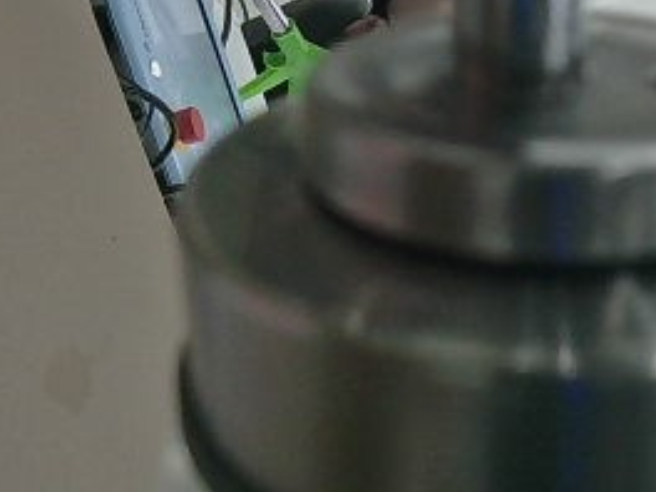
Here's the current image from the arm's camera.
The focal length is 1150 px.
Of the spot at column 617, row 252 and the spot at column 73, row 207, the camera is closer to the spot at column 617, row 252.
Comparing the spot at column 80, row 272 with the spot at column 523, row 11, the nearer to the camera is the spot at column 523, row 11.
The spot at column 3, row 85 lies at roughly 49.2 cm from the camera.
